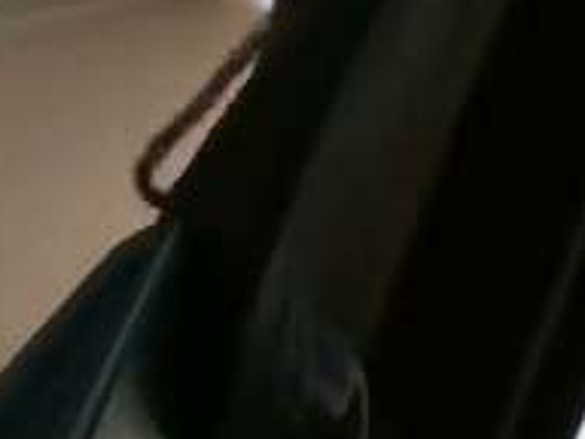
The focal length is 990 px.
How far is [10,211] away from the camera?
1.493m

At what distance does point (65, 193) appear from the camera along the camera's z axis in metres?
1.527

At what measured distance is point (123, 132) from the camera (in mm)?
1615

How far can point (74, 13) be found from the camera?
174.6 cm

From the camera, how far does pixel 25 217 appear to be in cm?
149.0
